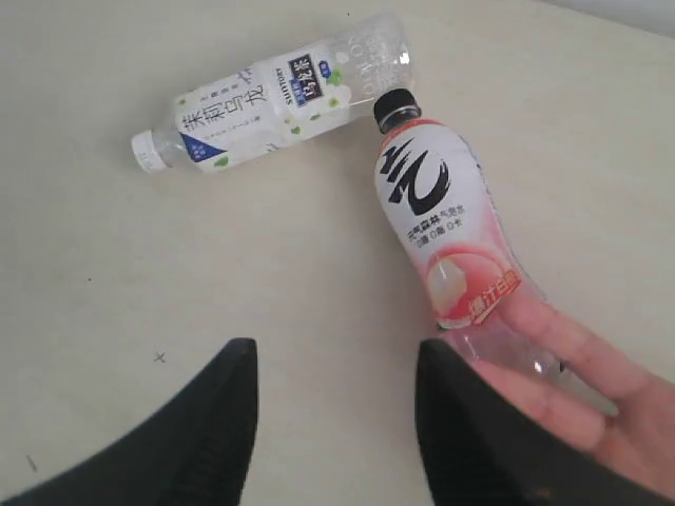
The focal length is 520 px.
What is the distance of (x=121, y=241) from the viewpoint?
40.5cm

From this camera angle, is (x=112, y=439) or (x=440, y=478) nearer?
(x=440, y=478)

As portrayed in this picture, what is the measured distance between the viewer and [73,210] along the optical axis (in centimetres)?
42.2

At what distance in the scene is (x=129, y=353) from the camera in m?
0.37

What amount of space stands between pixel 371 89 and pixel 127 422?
0.933ft

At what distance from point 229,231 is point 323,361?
4.79 inches

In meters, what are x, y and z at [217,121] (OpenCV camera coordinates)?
(-0.083, -0.078, 0.365)

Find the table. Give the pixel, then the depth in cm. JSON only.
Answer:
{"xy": [158, 274], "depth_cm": 38.9}

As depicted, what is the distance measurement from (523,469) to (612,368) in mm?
188

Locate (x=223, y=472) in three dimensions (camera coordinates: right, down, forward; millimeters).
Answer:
(-19, 42, 91)

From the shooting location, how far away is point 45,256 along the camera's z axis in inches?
16.18

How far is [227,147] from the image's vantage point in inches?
14.72

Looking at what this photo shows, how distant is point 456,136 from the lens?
32.8 centimetres

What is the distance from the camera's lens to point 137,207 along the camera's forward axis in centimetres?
41.4

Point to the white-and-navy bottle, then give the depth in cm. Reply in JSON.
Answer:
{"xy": [274, 90], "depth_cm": 36.2}

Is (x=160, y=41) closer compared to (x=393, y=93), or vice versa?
(x=393, y=93)

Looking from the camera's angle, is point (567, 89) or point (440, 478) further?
point (567, 89)

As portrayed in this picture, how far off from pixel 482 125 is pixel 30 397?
382mm

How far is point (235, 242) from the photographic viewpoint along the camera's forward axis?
389 mm
